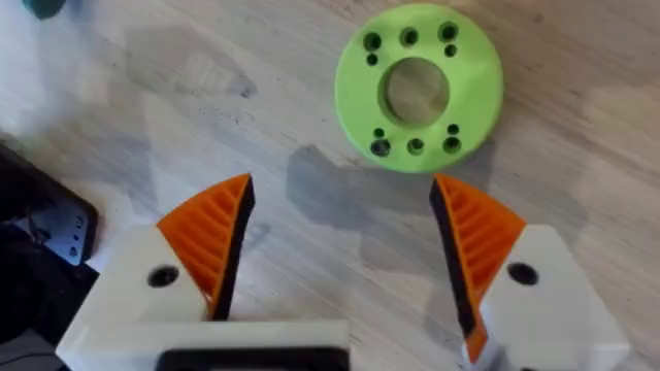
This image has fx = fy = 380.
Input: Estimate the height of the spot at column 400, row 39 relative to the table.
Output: about 1.8 centimeters
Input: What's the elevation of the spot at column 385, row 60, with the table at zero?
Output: about 2.0 centimeters
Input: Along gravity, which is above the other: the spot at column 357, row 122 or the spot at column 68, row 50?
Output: the spot at column 357, row 122
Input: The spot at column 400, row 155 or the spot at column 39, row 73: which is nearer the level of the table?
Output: the spot at column 39, row 73
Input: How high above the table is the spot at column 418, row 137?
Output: about 2.1 centimeters
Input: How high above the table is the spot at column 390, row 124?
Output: about 2.1 centimeters
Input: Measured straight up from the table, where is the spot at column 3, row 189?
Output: about 3.2 centimeters
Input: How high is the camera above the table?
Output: about 23.4 centimeters
